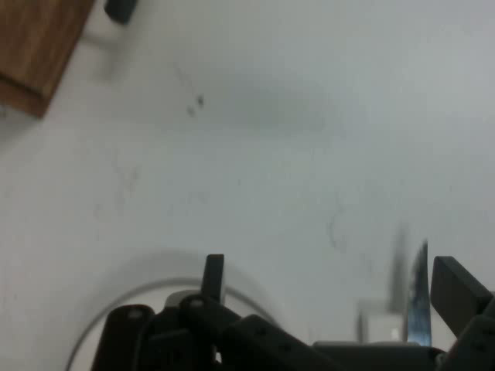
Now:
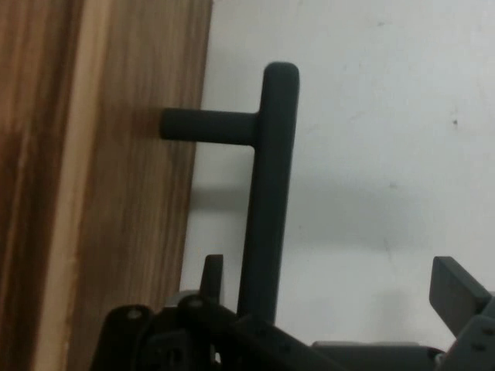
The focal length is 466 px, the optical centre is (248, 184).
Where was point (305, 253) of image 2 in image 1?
out of view
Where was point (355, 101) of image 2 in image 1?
out of view
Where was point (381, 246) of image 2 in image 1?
out of view
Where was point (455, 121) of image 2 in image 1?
out of view
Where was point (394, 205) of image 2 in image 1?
out of view
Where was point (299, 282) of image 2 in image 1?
out of view
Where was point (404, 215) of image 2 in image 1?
out of view
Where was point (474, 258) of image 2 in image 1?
out of view
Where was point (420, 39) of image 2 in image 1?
out of view
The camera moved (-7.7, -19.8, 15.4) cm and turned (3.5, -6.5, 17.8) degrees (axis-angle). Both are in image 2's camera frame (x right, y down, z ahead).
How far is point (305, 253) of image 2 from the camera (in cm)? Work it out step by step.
In image 1: out of view, so can't triangulate
Depth ≈ 25.3 cm
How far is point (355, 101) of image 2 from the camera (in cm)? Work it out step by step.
In image 1: out of view, so can't triangulate
Depth ≈ 25.3 cm
